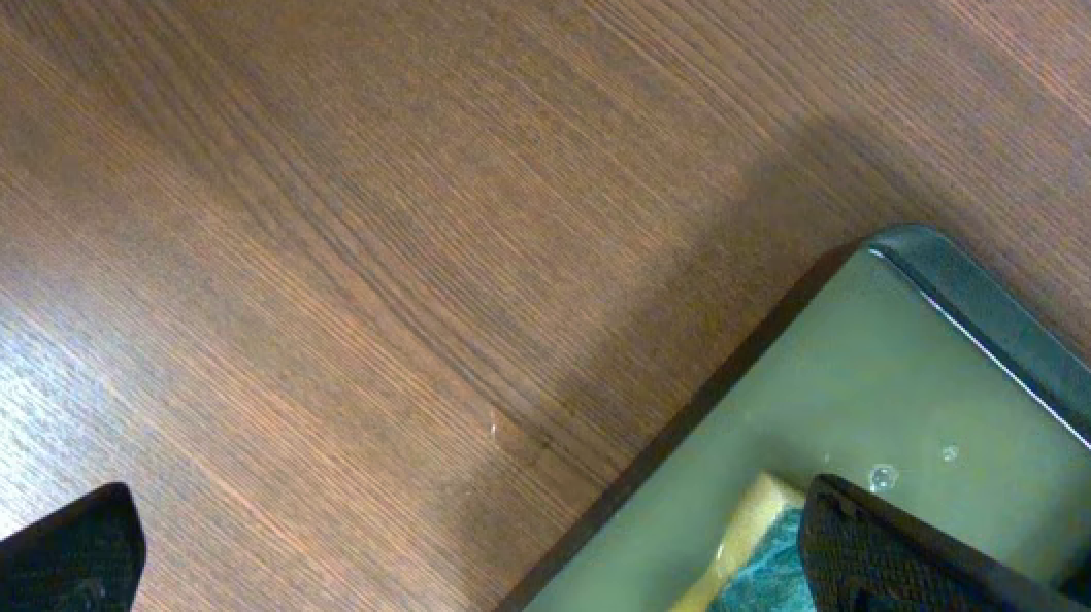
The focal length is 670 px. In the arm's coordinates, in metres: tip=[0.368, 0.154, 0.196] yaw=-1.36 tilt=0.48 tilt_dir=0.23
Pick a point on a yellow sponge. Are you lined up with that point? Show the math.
Yellow sponge: pixel (766, 501)
Spot straight below the gripper: (478, 364)
Gap right in the image ≈ 0.127 m
Gap up in the image ≈ -0.059 m
Image right, in the arm's axes = (cos(yaw), sin(yaw)) = (cos(-1.36), sin(-1.36)) = (0.209, -0.978)
Image up, in the arm's axes = (-sin(yaw), cos(yaw)) = (0.978, 0.209)
Move = gap right × image right + gap up × image up = 0.127 × (0.209, -0.978) + (-0.059) × (0.978, 0.209) = (-0.031, -0.137) m
Goal = tip + move = (0.368, 0.154) + (-0.031, -0.137) = (0.337, 0.017) m
Distance to move = √((-0.031)² + (-0.137)²) = 0.140 m
Lined up (within 0.02 m)? 0.140 ≥ 0.02, so no
